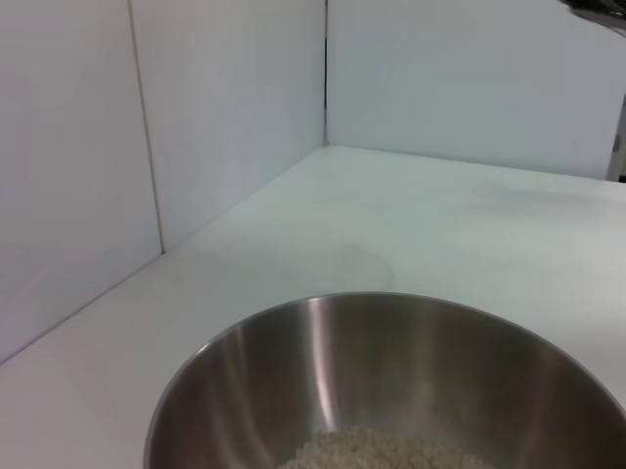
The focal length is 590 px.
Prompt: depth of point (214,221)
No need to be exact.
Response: That's 0.68 m.

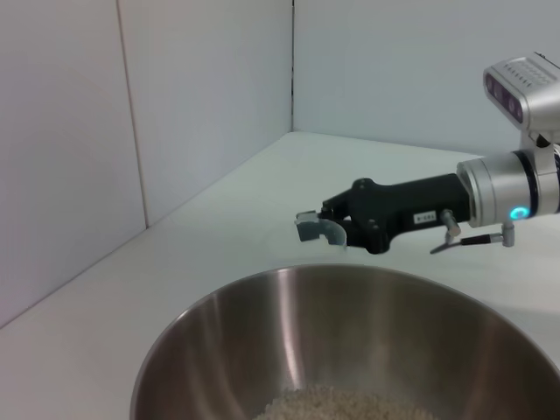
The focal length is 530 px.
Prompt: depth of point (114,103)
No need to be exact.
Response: That's 0.51 m.

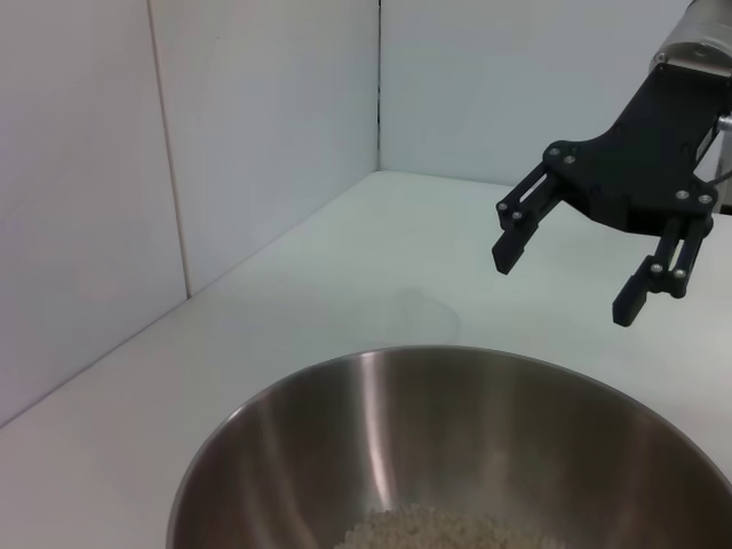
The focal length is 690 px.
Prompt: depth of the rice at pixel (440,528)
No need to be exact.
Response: That's 0.37 m.

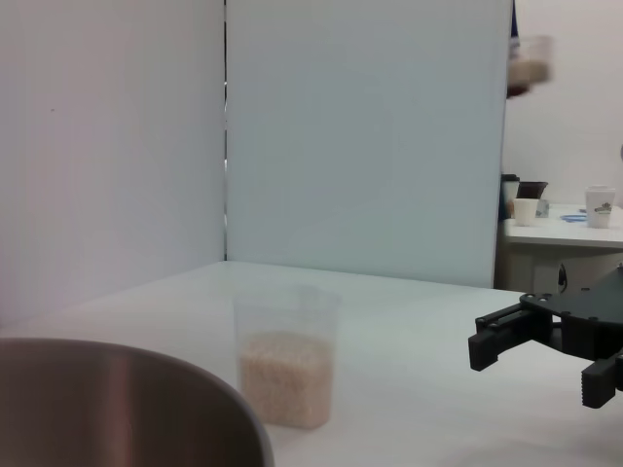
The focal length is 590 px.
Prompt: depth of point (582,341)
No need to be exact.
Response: That's 0.30 m.

